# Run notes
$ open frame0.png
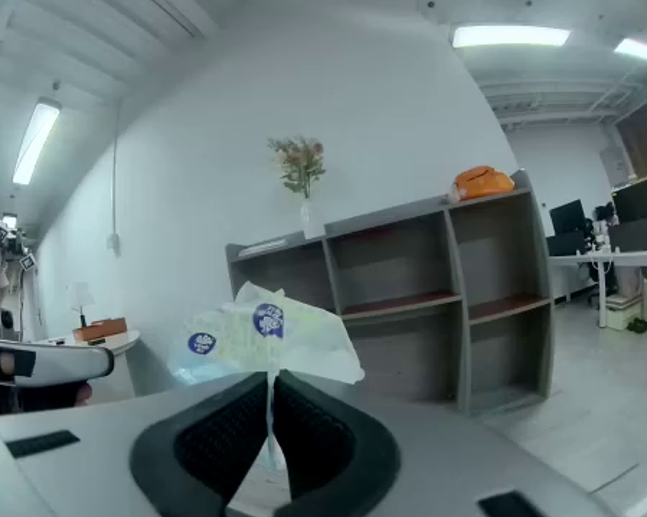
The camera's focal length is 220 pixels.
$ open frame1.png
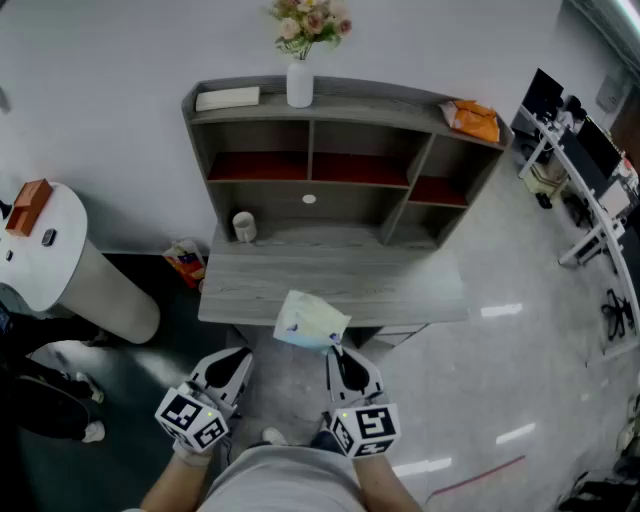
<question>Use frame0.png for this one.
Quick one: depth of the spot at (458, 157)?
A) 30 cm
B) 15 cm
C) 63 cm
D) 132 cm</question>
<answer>C</answer>
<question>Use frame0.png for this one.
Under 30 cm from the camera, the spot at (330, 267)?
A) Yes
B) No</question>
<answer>B</answer>
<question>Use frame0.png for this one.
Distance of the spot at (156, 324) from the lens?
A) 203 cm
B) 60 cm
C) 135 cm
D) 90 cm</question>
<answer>D</answer>
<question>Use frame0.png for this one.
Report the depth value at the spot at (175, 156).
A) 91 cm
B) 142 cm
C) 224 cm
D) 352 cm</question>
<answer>A</answer>
